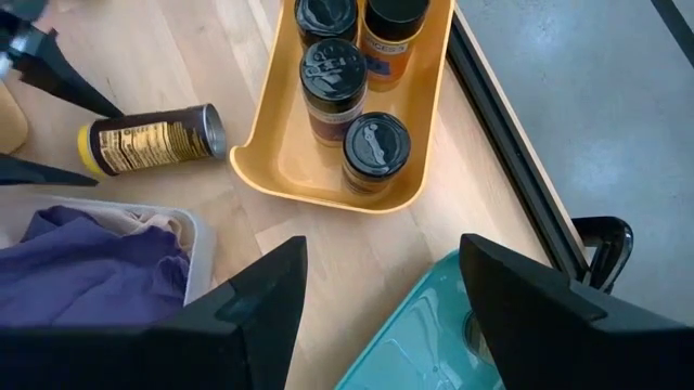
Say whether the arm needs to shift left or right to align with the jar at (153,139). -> Left, judging by the image.
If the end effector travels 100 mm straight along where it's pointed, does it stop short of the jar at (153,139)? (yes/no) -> Yes
